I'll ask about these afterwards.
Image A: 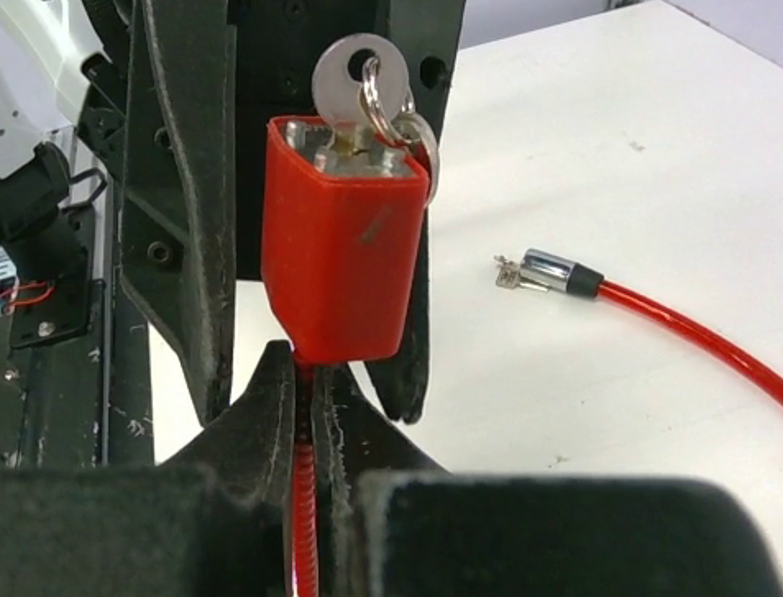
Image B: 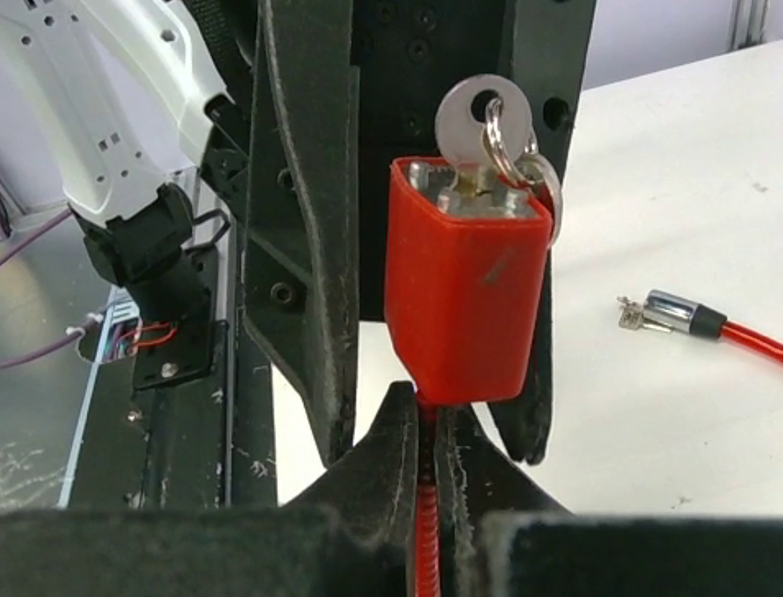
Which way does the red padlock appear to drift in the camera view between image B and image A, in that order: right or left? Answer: left
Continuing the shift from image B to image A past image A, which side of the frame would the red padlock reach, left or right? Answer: left
